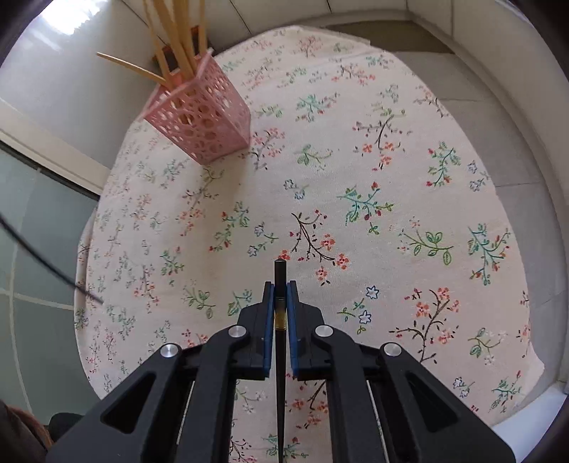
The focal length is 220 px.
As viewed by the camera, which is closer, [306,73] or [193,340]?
[193,340]

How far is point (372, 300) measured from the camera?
14.0cm

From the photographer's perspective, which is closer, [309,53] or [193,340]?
[193,340]

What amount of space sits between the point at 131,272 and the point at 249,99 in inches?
11.08

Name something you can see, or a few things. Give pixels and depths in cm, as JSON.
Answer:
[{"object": "floral tablecloth", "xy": [356, 199], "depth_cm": 16.5}, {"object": "pink holder", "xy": [203, 125], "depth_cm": 18.5}]

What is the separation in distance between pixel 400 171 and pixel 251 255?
0.144 m

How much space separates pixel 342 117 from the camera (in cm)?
19.1

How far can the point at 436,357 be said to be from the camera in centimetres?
10.9

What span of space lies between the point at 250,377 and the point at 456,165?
8.22 inches

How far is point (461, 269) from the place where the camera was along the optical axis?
11.9 cm

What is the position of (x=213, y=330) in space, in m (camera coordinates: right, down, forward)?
(-0.060, 0.084, 0.177)

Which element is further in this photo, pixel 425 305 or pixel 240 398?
pixel 240 398

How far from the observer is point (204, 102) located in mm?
158

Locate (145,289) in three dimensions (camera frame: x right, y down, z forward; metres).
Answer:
(-0.165, 0.065, 0.225)

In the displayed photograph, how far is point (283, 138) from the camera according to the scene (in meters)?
0.208

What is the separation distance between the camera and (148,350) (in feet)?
0.656

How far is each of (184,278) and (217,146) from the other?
144 millimetres

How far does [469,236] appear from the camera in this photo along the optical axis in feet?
0.398
